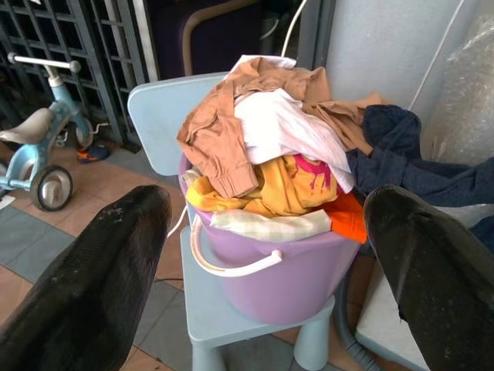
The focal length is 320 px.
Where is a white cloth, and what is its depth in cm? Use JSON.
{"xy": [279, 129], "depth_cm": 36.6}
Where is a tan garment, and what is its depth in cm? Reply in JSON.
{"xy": [210, 138], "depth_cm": 41.7}
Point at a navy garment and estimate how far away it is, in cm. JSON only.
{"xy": [395, 162], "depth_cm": 36.5}
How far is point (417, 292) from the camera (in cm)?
7.5
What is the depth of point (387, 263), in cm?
9.0
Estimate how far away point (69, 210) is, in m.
1.254
